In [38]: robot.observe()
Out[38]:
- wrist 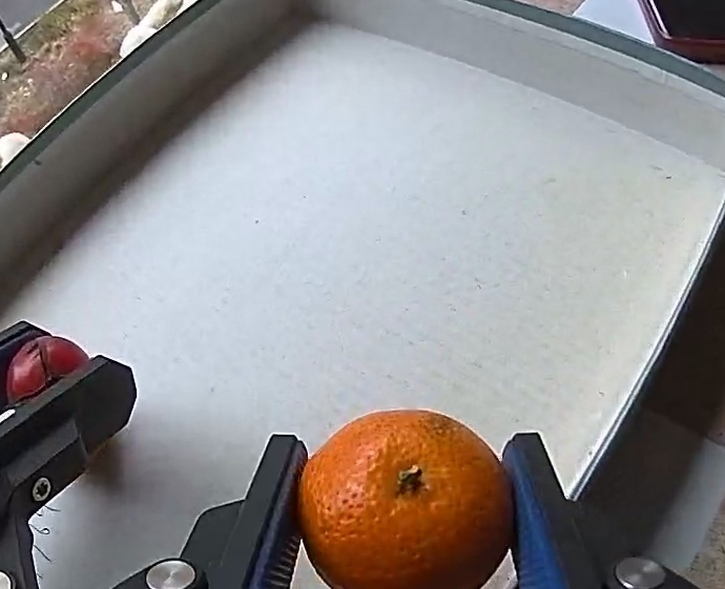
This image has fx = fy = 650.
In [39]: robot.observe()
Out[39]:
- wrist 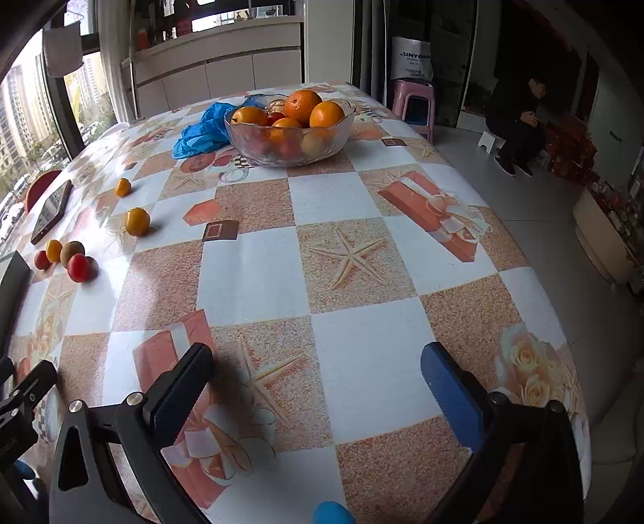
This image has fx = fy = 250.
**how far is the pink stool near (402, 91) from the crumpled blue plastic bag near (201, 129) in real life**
About 1468 mm

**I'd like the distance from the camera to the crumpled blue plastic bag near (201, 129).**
About 229 mm

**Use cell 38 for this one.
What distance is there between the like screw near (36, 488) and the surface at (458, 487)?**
About 80 mm

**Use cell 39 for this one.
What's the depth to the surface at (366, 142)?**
About 238 mm

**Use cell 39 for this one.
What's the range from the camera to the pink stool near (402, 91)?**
About 1136 mm

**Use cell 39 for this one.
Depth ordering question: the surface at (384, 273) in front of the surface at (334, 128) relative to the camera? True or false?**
True

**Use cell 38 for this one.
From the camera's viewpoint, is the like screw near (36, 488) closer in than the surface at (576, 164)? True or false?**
True

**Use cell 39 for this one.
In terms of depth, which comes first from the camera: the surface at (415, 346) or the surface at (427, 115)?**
The surface at (415, 346)

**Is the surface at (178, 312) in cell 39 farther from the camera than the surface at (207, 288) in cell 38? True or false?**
False

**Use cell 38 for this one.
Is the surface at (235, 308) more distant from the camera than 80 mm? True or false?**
True

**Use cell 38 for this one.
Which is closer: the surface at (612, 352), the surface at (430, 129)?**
The surface at (612, 352)

